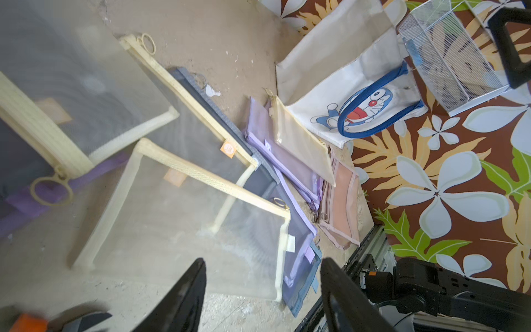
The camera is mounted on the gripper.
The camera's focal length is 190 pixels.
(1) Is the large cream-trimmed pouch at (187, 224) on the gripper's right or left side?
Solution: Left
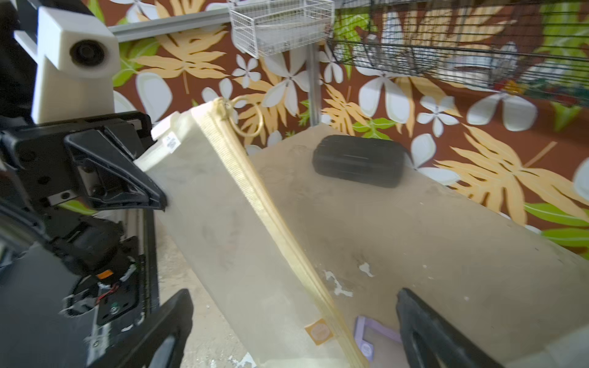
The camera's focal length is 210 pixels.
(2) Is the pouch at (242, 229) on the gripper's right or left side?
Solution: Left
